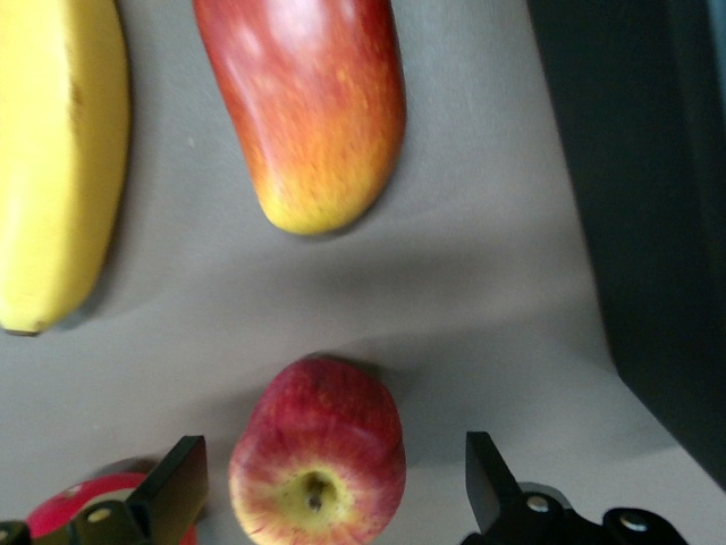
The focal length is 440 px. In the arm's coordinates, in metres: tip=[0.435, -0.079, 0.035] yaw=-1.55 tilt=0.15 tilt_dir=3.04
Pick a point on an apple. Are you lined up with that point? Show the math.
Apple: pixel (318, 454)
Where the gripper would land: (338, 443)
Error right in the picture ≈ -0.006 m
Error up in the picture ≈ 0.004 m
Picture right, in the arm's axes = (cos(yaw), sin(yaw)) = (cos(-1.55), sin(-1.55)) = (0.021, -1.000)
Picture up, in the arm's axes = (-sin(yaw), cos(yaw)) = (1.000, 0.021)
Move = error right × picture right + error up × picture up = -0.006 × (0.021, -1.000) + 0.004 × (1.000, 0.021) = (0.004, 0.006) m
New position = tip + move = (0.435, -0.079) + (0.004, 0.006) = (0.439, -0.073) m
Distance to move = √(0.004² + 0.006²) = 0.007 m
Lined up (within 0.02 m)? 0.007 < 0.02, so yes
